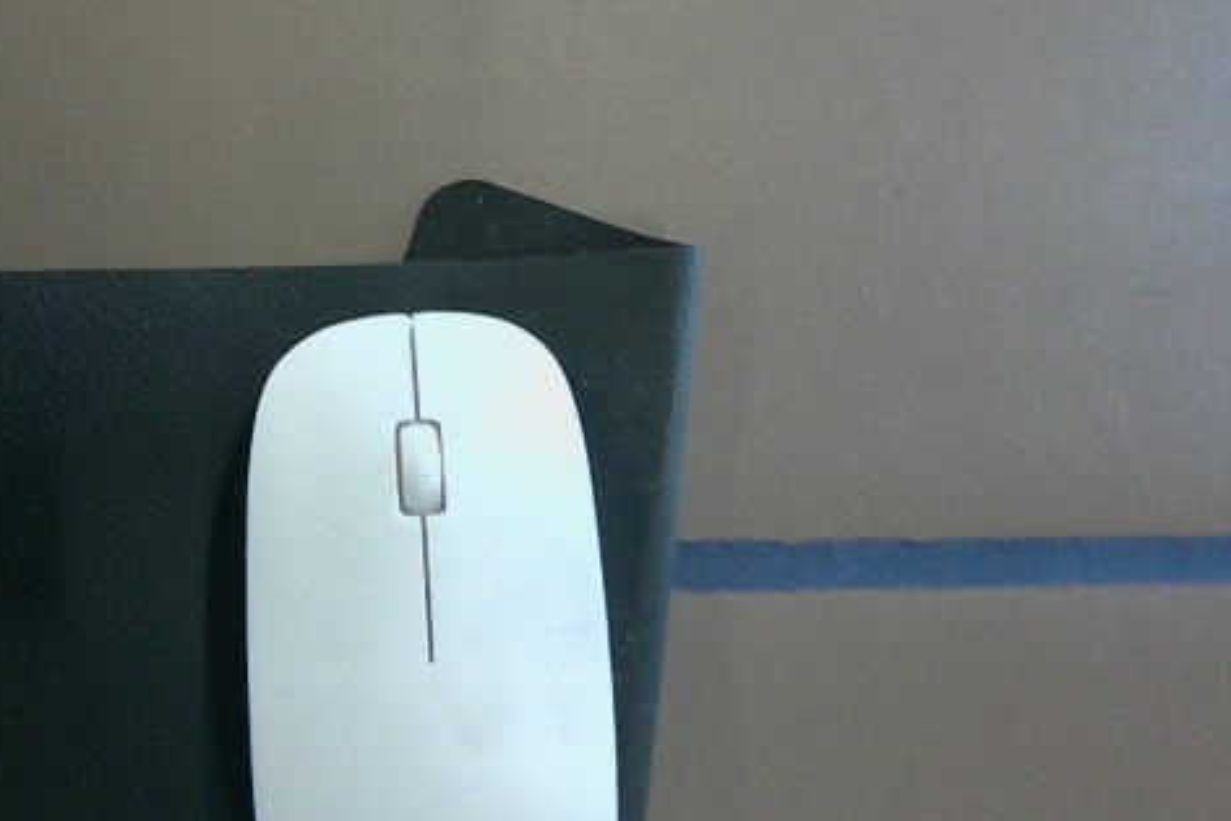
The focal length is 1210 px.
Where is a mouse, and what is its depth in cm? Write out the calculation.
Position in the image: (423, 577)
Edge pixels: (247, 590), (601, 577)
Span in pixels = √((601 − 247)² + (590 − 577)²) = 354 px
Physical span ≈ 5.8 cm
Depth = focal length × physical span / span in pixels = 1210 × 5.8 / 354 = 19.8 cm
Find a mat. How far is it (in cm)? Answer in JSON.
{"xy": [37, 566], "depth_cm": 20.5}
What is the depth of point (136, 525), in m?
0.21
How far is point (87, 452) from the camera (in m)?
0.21
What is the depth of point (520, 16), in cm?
24.1
